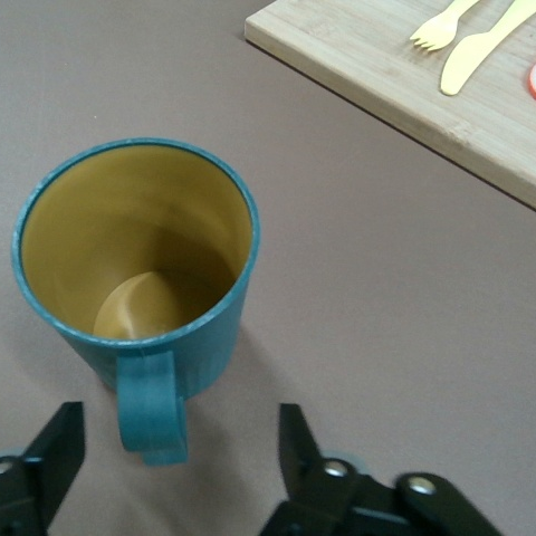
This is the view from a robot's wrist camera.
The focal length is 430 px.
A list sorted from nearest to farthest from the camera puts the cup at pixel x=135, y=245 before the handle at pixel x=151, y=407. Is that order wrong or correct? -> wrong
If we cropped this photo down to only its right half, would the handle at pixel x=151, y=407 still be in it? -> no
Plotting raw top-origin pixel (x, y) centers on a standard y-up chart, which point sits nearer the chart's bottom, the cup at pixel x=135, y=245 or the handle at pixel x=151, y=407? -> the cup
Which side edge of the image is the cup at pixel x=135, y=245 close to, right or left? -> left
